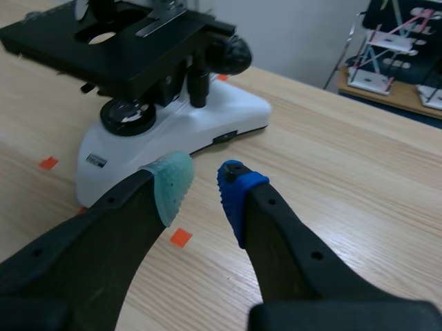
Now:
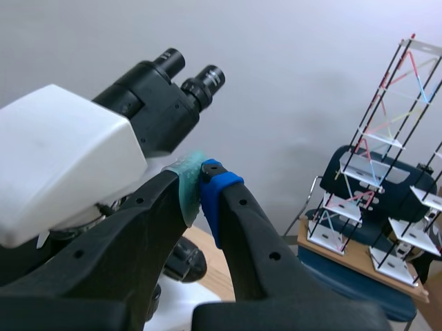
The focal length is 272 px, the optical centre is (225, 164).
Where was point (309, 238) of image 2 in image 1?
[350, 83]
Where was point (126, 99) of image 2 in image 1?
out of view
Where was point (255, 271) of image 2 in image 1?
on the gripper
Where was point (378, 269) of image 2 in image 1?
[425, 103]
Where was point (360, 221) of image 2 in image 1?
[410, 52]
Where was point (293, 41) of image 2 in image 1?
out of view
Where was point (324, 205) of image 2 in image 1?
[368, 41]
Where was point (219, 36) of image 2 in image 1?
out of view
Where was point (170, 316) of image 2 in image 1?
[223, 113]
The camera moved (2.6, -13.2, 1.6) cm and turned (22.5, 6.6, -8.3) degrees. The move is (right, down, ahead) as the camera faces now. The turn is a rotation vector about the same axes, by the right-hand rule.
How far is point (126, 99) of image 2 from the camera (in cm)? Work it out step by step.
Same point in image 1: out of view, so can't triangulate
Estimated depth ~ 22.0 cm
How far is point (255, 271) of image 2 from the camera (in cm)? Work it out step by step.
Same point in image 1: it moves with the camera, so can't triangulate
Estimated depth ~ 6.2 cm
